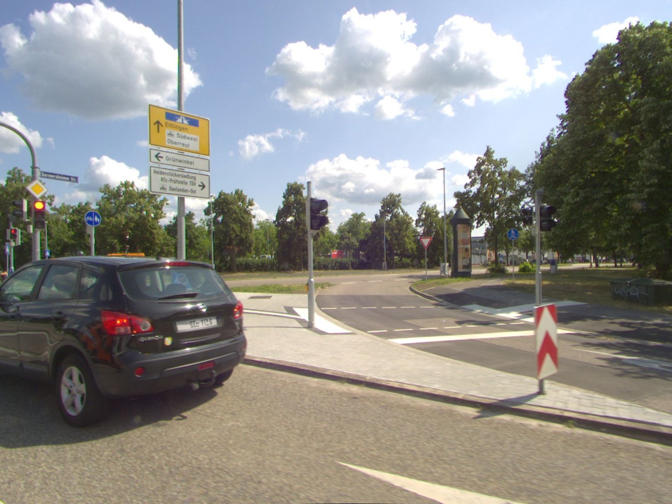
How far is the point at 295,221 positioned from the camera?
5416 cm

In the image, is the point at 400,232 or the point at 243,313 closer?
the point at 243,313

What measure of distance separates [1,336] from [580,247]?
2279 cm

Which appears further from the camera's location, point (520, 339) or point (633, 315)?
point (633, 315)

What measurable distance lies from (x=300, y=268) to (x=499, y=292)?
4050 centimetres

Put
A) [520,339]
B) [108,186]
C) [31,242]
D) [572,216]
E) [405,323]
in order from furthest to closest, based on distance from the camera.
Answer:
[31,242] → [108,186] → [572,216] → [405,323] → [520,339]

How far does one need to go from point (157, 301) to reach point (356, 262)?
227 feet

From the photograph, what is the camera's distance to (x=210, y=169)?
45.0 feet

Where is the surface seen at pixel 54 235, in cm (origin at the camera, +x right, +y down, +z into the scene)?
(-3559, -202, 5353)

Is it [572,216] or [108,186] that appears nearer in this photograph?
[572,216]

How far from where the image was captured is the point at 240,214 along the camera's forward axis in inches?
1914

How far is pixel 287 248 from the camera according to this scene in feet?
183

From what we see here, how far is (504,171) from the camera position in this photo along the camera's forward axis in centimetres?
3790

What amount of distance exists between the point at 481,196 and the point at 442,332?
3172cm

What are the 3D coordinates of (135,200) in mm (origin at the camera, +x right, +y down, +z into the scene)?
(-20693, -5137, 43323)

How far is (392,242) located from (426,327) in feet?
186

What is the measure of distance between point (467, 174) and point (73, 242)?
54114mm

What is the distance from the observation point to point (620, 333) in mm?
9299

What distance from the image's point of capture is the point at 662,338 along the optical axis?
861 cm

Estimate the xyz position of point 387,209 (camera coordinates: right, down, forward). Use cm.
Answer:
(905, -711, 7215)

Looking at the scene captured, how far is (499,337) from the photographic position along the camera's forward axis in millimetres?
8975

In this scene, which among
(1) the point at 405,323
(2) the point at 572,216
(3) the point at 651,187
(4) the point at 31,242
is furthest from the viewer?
(4) the point at 31,242

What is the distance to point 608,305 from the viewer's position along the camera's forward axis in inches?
509
